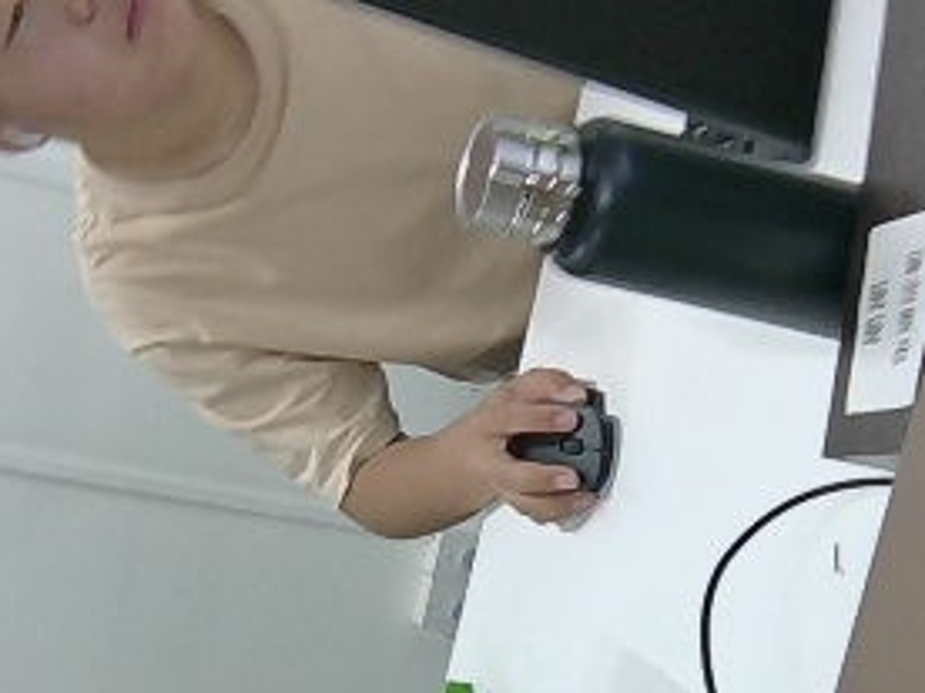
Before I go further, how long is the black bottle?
0.171 m
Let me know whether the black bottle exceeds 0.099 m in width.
No
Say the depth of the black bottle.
0.631 m
